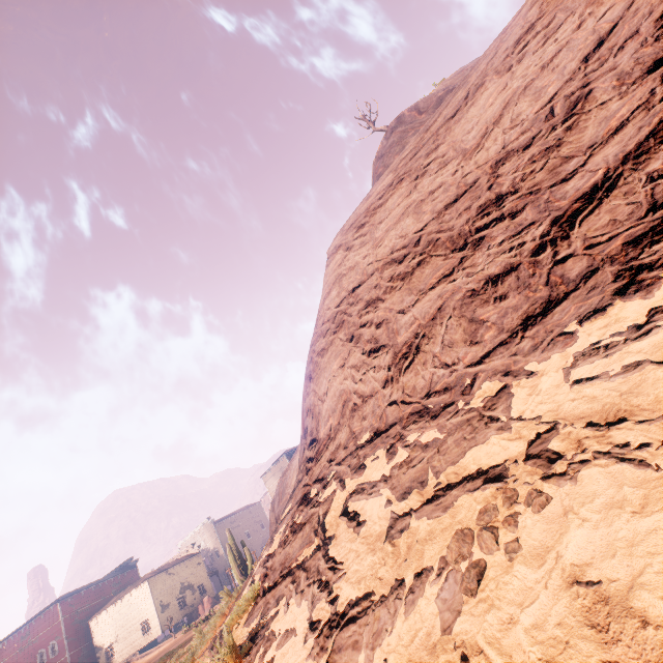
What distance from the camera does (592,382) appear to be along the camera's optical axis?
2.30 m

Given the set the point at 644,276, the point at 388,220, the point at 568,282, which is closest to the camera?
the point at 644,276

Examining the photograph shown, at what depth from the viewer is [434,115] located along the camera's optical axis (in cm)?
1175

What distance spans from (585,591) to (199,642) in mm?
9449

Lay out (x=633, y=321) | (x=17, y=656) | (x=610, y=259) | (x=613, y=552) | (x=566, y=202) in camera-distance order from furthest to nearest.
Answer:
(x=17, y=656) > (x=566, y=202) > (x=610, y=259) > (x=633, y=321) > (x=613, y=552)

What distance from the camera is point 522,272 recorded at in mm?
4148

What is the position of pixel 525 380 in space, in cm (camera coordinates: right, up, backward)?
(180, -46, -308)

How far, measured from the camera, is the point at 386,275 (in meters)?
7.80

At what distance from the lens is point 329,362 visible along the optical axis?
8.11 meters

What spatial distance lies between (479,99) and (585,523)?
10.1m

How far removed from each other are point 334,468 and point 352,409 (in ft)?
3.90

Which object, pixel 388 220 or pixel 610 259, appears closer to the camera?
pixel 610 259

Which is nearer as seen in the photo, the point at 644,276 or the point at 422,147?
the point at 644,276

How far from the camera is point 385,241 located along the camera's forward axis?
8914mm

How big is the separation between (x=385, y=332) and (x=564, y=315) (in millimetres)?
3429

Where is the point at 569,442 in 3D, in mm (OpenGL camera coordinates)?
(1453, -680, -2025)

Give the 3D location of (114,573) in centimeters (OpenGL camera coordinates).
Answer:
(-3380, -3767, -5162)

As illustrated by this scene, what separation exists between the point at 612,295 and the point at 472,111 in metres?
7.88

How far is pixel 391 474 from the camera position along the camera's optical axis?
382 centimetres

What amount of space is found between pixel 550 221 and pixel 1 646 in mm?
74204

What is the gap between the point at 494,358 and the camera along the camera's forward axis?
151 inches

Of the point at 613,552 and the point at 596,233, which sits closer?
the point at 613,552

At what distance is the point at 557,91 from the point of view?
5762mm
